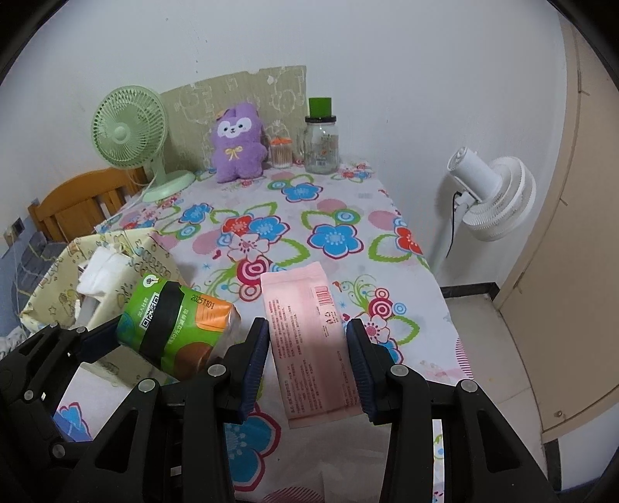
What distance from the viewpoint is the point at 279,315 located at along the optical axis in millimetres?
125

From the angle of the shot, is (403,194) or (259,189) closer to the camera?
(259,189)

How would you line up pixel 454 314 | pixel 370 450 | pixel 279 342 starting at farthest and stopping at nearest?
pixel 454 314 > pixel 370 450 > pixel 279 342

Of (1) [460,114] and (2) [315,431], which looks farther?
(1) [460,114]

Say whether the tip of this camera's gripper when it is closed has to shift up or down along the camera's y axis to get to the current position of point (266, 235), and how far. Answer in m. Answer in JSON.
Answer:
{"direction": "up", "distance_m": 0.082}

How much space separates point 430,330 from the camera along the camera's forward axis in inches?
8.82

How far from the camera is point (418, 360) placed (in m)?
0.20

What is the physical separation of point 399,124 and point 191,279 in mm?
660

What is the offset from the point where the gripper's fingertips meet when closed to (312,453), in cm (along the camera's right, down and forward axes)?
(0.3, 11.3, 1.6)

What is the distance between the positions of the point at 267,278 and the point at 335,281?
153 millimetres

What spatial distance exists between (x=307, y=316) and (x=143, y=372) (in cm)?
19.1

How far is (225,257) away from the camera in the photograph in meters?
0.33

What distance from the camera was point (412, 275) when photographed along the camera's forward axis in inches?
11.26

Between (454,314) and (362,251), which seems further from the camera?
(454,314)

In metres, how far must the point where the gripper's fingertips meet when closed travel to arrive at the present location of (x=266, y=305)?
0.03

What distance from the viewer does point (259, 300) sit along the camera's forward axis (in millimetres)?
268

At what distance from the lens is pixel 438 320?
0.762 ft

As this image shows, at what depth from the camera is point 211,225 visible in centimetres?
39.6

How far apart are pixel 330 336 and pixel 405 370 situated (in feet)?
0.15

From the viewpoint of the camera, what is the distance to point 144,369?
18.2cm

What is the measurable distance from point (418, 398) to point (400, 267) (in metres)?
0.25

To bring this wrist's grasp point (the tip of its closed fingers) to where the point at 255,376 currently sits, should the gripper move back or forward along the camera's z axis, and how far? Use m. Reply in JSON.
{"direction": "back", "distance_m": 0.041}

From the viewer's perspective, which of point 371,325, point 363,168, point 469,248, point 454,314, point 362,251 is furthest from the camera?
point 454,314

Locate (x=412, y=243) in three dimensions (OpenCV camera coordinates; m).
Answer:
(0.158, -0.032, 0.335)

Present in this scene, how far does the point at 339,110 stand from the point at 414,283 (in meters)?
0.53

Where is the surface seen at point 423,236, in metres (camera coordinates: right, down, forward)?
(0.444, -0.108, 0.835)

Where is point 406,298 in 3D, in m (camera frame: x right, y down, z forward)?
(0.115, 0.038, 0.260)
